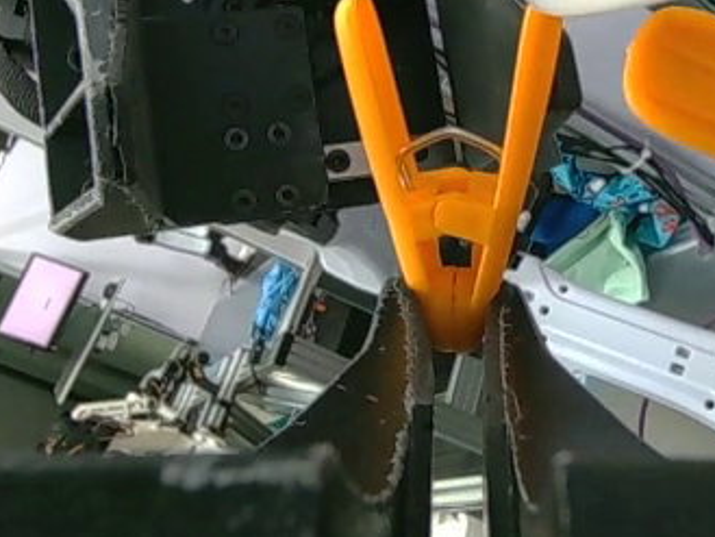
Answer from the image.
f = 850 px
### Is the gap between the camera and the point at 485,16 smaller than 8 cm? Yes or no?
no

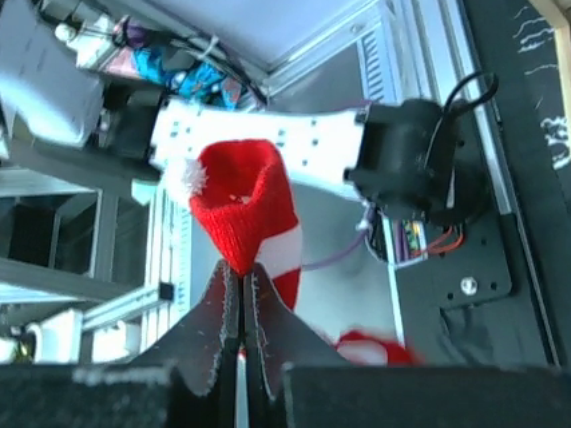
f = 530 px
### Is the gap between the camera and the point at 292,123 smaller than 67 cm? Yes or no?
yes

